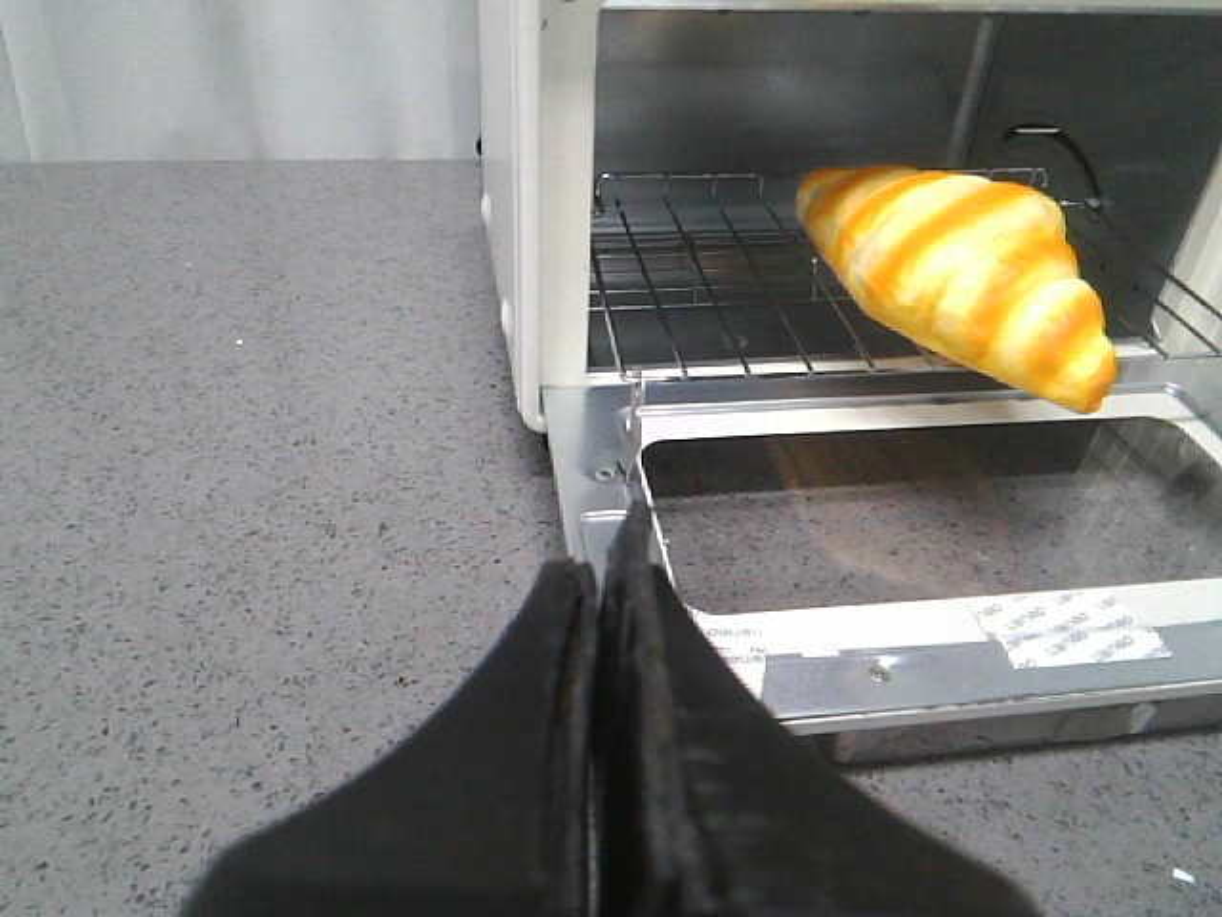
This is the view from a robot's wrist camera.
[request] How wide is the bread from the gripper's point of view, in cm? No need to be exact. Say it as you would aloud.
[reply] seven centimetres
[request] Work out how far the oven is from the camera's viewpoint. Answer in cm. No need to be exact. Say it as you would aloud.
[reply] thirty-six centimetres
